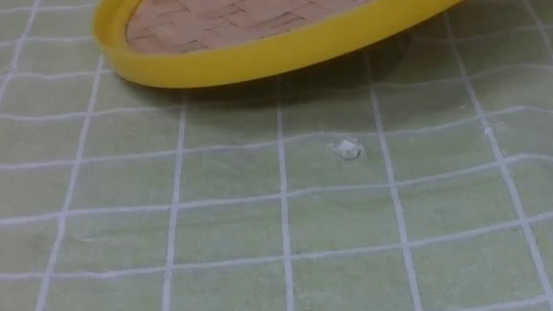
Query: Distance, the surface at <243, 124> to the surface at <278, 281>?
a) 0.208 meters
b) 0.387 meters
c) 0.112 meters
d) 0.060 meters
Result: c
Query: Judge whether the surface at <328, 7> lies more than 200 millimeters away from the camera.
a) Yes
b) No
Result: a
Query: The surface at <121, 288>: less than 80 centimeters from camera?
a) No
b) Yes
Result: b
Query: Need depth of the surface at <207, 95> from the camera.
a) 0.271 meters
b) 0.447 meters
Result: b
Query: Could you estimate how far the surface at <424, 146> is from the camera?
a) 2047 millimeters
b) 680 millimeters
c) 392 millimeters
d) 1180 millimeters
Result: c
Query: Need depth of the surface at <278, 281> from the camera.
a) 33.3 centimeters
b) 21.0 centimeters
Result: a
